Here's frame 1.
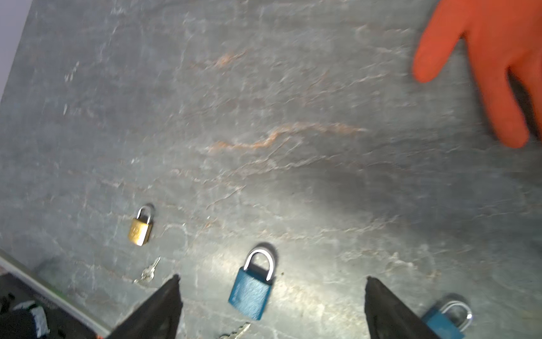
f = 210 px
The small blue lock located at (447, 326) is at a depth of 172 millimetres.
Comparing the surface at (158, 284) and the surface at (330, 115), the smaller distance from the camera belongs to the surface at (330, 115).
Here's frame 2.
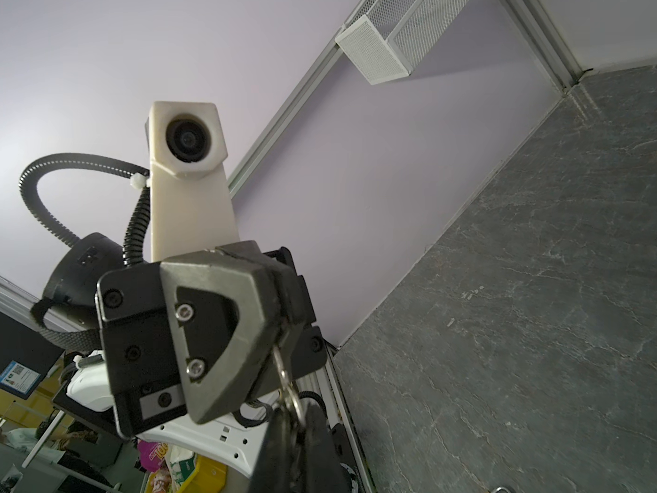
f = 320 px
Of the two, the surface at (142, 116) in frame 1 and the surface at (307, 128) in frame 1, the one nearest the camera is the surface at (307, 128) in frame 1.
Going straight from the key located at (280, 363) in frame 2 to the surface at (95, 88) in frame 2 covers 650 millimetres.
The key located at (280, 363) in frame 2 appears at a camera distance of 93 millimetres.
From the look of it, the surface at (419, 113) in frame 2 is 647 millimetres from the camera.
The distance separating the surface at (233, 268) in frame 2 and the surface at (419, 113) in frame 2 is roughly 642 millimetres.
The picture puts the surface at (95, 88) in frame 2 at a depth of 513 millimetres.
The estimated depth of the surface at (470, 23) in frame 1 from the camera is 182 millimetres.
